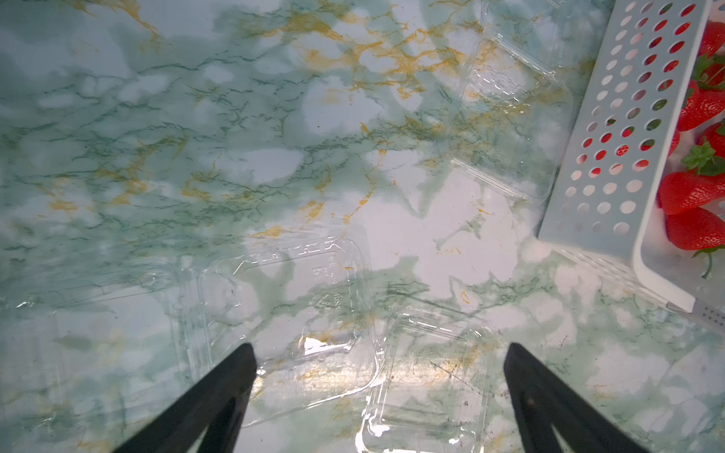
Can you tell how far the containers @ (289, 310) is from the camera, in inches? About 7.7 in
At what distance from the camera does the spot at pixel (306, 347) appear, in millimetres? About 199 mm
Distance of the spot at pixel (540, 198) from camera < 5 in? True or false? False
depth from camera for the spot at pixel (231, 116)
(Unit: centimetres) About 18.1 cm
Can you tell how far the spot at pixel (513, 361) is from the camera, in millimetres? About 91 mm
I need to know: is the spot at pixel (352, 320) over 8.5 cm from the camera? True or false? True
